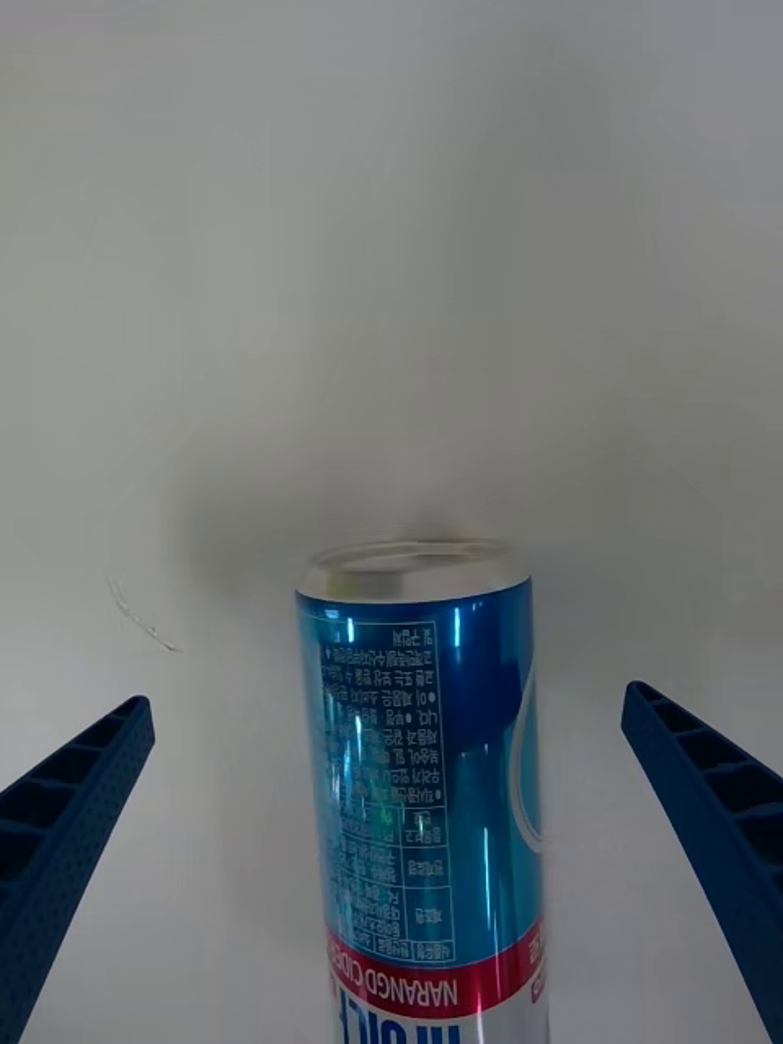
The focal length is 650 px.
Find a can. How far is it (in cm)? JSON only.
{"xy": [420, 785], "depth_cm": 12.3}
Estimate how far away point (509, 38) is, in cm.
15.2
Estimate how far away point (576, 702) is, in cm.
16.6
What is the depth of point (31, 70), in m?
0.182
